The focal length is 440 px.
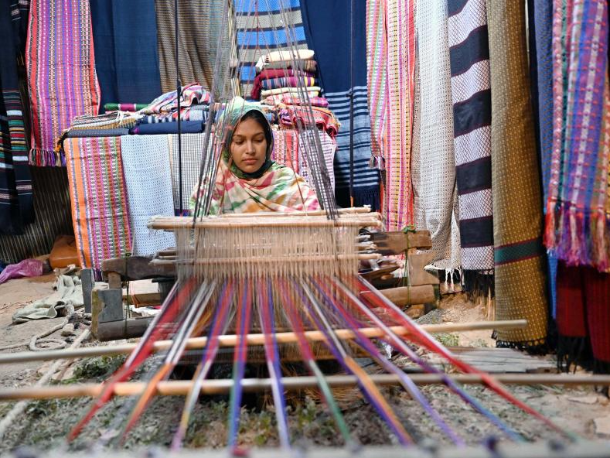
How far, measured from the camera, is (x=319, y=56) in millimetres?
3930

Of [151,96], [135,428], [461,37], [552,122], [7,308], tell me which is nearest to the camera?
[135,428]

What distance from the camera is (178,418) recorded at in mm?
1461

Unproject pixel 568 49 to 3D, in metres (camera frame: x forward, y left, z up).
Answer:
(1.57, -0.94, 0.64)

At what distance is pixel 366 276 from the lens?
174 centimetres

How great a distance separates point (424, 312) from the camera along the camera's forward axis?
253 cm

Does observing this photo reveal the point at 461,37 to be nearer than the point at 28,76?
Yes

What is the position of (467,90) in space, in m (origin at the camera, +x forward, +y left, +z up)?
(2.15, -0.79, 0.68)

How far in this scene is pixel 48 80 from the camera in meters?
3.68

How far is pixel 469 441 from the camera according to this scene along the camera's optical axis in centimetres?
131

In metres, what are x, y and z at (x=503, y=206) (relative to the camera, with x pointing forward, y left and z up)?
(1.90, -0.86, 0.10)

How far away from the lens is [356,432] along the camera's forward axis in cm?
134

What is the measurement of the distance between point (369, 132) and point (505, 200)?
1.92 meters

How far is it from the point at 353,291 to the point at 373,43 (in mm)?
2566

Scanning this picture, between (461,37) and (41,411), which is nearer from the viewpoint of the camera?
(41,411)

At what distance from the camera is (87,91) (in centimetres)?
376

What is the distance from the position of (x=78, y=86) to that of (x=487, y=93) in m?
3.34

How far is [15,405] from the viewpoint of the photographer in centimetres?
159

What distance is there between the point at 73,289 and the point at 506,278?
3078 mm

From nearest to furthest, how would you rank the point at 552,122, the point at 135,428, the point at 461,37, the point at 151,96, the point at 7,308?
the point at 135,428, the point at 552,122, the point at 461,37, the point at 7,308, the point at 151,96

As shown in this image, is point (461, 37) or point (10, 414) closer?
point (10, 414)

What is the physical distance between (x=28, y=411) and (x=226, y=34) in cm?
162

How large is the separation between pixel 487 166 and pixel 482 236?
1.08 feet
